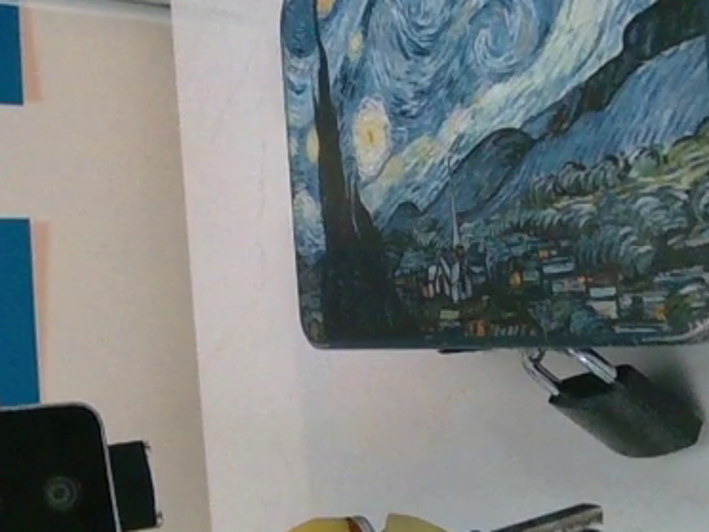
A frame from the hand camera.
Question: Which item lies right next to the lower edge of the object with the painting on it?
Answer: A padlock

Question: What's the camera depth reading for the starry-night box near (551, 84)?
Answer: The starry-night box near (551, 84) appears at a camera distance of 15.0 cm.

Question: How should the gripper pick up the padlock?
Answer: Grip its solid body firmly

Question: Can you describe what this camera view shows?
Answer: A case or box printed with a swirling night-sky painting rests on a pale surface, with a dark padlock beside it. A black device with a round lens-like spot and some blue shapes are at the left. Parts of a yellow object and a dark object show along the bottom edge.

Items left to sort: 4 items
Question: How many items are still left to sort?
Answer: There are 4 items left to sort.

